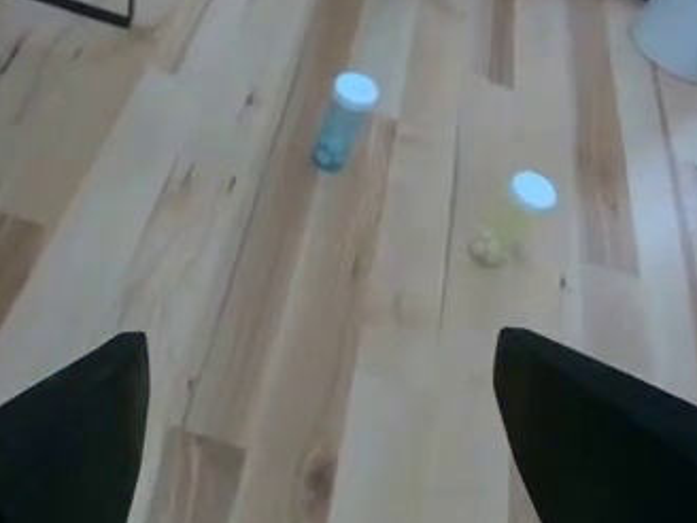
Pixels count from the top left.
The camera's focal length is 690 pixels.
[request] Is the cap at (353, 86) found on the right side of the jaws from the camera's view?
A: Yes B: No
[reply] A: Yes
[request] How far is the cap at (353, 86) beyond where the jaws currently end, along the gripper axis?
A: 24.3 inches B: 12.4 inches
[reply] B: 12.4 inches
